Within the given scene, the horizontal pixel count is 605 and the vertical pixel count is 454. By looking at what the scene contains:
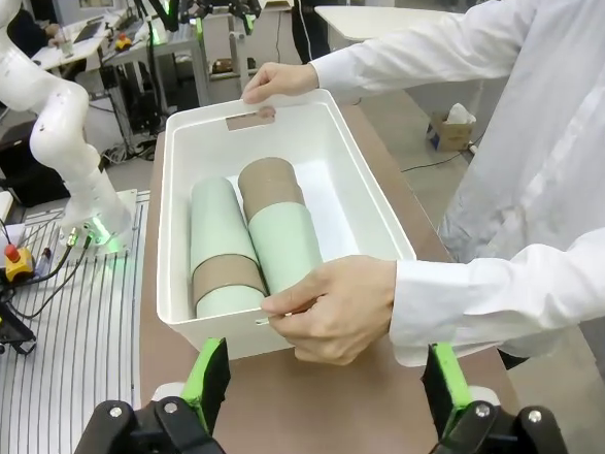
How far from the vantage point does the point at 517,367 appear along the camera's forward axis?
1366 millimetres

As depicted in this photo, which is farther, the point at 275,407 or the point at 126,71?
the point at 126,71

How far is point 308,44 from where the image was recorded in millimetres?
2317

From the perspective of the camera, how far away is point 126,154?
7.587 feet

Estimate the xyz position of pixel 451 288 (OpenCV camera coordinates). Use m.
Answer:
(0.127, 0.052, 0.294)

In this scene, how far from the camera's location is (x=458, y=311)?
0.982 feet

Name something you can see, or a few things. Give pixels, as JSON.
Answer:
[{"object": "basket", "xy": [355, 190]}]

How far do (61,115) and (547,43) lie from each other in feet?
2.979

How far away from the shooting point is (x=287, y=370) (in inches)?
21.63

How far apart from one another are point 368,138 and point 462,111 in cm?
178.4

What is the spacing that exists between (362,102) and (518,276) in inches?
108.73

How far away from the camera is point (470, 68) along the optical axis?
551mm

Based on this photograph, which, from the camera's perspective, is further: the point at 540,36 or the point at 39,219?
the point at 39,219

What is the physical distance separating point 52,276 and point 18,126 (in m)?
1.955

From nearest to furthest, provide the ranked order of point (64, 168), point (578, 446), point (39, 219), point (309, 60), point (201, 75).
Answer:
point (64, 168) < point (39, 219) < point (578, 446) < point (201, 75) < point (309, 60)

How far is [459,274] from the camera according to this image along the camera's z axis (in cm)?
29.9

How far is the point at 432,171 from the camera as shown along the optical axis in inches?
88.66

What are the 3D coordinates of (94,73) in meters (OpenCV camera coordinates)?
(-1.416, -1.049, 2.094)
